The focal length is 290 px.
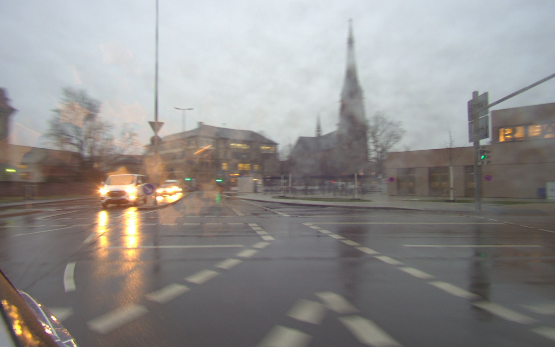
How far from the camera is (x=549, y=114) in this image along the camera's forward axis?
2296 centimetres

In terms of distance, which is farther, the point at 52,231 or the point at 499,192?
the point at 499,192

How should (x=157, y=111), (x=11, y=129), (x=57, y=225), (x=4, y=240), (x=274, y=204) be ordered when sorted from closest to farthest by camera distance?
(x=4, y=240) → (x=57, y=225) → (x=157, y=111) → (x=274, y=204) → (x=11, y=129)

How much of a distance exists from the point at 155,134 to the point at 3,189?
141ft

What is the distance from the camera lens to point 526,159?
23.8m

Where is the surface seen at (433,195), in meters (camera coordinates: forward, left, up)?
(28.41, -15.82, -2.24)

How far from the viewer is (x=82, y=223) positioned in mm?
9682

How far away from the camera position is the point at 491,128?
1495 cm

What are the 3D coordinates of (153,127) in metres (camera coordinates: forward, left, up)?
(16.12, 6.66, 2.42)

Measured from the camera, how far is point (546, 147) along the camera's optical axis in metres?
23.0

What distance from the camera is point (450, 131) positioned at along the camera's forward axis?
69.7 ft

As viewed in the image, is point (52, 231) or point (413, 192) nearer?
point (52, 231)

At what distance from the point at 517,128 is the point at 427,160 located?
23.9ft

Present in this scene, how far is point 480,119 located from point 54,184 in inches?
2297

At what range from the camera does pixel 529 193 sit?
23631 millimetres

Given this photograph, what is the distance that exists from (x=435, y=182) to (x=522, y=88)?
17370 millimetres

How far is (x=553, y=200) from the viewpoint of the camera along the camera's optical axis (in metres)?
22.3

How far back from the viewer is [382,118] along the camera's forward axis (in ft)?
243

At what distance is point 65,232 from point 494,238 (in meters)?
30.2

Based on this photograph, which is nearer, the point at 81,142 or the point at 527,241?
the point at 527,241

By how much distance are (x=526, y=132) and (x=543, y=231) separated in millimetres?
7841

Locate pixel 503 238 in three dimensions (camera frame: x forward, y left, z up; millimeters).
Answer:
(24459, -19497, -5480)

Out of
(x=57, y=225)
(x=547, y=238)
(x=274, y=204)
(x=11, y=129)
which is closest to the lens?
(x=57, y=225)
